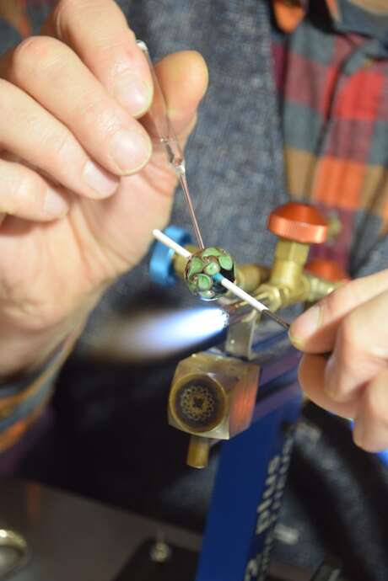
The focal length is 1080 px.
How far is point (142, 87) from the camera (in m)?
0.472
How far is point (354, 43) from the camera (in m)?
0.660
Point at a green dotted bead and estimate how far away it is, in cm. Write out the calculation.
Pixel: (208, 271)
Edge pixels: (196, 295), (222, 248)
Size in pixels = √((222 − 196)² + (295 − 248)²) = 54 px
Physical size ≈ 2.1 cm
Distance from the camera = focal length × physical size / size in pixels = 1080 × 2.1 / 54 = 42.0 cm
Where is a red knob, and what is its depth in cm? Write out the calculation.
Pixel: (299, 223)
Edge pixels: (269, 216), (326, 230)
Size in pixels = √((326 − 269)² + (230 − 216)²) = 59 px
Physical size ≈ 2.5 cm
Distance from the camera = focal length × physical size / size in pixels = 1080 × 2.5 / 59 = 45.8 cm
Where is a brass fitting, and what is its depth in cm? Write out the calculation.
Pixel: (212, 401)
Edge pixels: (187, 462), (230, 357)
Size in pixels = √((230 − 187)² + (462 − 357)²) = 113 px
Physical size ≈ 4.4 cm
Distance from the camera = focal length × physical size / size in pixels = 1080 × 4.4 / 113 = 42.1 cm
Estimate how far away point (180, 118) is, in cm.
50.4
